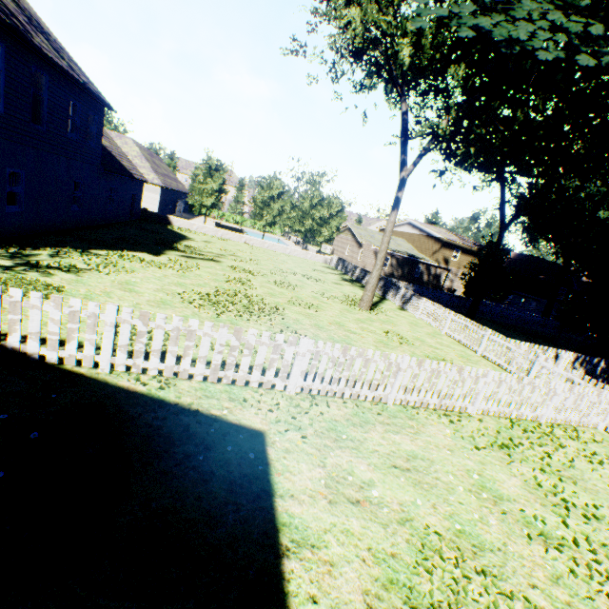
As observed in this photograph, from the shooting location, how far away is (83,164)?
643 inches

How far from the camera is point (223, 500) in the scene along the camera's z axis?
3.76m

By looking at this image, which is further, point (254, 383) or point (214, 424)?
point (254, 383)

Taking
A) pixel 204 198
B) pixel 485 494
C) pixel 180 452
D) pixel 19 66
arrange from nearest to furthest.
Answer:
pixel 180 452
pixel 485 494
pixel 19 66
pixel 204 198

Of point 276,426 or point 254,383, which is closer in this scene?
point 276,426

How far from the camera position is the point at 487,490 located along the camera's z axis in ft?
17.3

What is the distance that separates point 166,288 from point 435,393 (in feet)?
30.7

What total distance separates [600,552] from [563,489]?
1.30 m

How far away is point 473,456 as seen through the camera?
20.2 feet

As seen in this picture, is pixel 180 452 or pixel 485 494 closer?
pixel 180 452

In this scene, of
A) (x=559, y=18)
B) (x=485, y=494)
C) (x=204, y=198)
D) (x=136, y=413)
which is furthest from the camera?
(x=204, y=198)

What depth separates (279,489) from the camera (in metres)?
4.14

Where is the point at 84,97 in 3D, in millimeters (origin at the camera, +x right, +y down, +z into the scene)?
(-10942, -10280, 15125)

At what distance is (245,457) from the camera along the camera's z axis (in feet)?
14.8

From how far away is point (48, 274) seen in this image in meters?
9.28

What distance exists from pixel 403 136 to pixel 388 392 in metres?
13.9

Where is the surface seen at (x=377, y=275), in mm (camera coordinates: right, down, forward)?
(3896, -1553, 16297)

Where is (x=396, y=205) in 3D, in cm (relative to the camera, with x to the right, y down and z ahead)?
(472, -511, 1564)

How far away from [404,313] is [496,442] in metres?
12.5

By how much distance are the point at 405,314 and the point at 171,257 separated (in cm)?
1396

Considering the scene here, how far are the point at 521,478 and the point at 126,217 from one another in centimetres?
2845

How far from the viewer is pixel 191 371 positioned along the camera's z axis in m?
5.92

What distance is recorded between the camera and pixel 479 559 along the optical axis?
3953 millimetres
